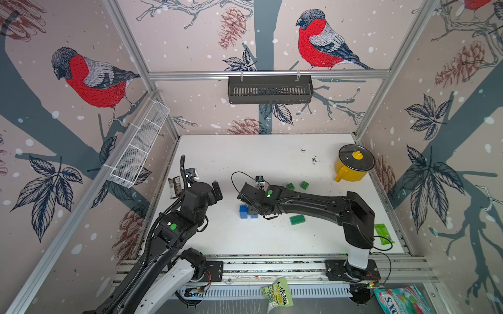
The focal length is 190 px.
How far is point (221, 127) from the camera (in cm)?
123.4
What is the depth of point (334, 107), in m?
1.125
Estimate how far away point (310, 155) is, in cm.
112.5
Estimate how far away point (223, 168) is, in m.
1.073
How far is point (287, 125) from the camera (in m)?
1.228
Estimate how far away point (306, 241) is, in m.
0.826
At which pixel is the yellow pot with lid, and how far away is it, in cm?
(353, 162), 94.8 cm
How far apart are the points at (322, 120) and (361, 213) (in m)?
0.790
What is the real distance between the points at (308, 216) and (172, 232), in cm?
35.8
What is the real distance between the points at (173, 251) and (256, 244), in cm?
44.2
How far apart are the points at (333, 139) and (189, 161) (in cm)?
90.7
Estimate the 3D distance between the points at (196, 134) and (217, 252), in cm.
75.1
